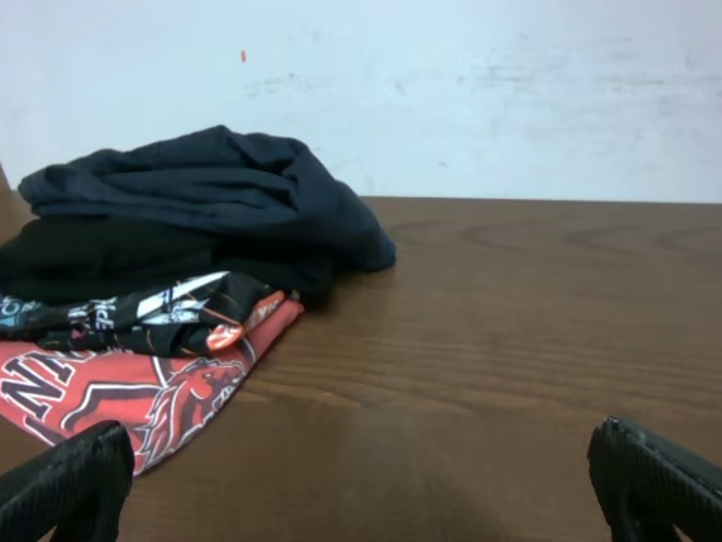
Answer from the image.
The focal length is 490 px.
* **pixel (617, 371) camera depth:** 0.346 m
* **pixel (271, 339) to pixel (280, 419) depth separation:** 0.049 m
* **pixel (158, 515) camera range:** 0.260 m
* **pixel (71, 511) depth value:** 0.076 m
